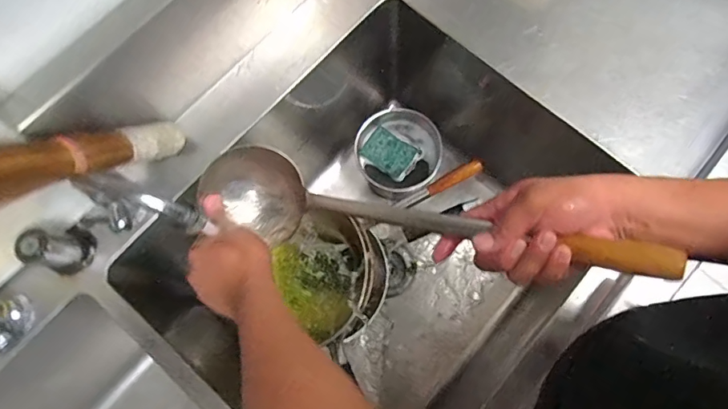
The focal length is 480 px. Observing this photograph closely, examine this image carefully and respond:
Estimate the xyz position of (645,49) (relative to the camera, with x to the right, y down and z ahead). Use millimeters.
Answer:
(434, -239, 718)

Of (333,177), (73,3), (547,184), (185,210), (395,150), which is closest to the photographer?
(547,184)

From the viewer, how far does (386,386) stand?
37.80 inches

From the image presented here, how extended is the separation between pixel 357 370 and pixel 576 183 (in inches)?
27.16

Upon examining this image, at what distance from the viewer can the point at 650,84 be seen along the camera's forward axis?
71.6 cm

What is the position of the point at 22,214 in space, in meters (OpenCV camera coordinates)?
(-0.438, 0.013, 0.652)

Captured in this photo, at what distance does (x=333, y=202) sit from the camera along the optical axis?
0.555 metres

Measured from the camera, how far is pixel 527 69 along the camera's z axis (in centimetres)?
72.3

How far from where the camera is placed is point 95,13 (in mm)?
624

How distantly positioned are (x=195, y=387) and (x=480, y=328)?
22.20 inches

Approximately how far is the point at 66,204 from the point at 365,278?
443mm

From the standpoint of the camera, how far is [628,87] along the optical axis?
2.353 feet

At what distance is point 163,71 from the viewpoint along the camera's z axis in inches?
27.29

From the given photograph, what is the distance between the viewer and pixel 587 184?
409mm

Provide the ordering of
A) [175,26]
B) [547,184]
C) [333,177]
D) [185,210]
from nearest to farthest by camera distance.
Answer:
[547,184]
[185,210]
[175,26]
[333,177]

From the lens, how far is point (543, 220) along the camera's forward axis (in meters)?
0.407

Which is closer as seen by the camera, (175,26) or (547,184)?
(547,184)

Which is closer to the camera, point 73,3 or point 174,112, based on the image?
point 73,3

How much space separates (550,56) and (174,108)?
0.568 meters

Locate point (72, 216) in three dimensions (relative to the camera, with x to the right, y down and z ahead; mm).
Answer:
(-398, 17, 689)

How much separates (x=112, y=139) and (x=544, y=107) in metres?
0.598

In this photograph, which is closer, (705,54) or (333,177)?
(705,54)

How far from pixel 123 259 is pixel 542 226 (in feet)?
1.945
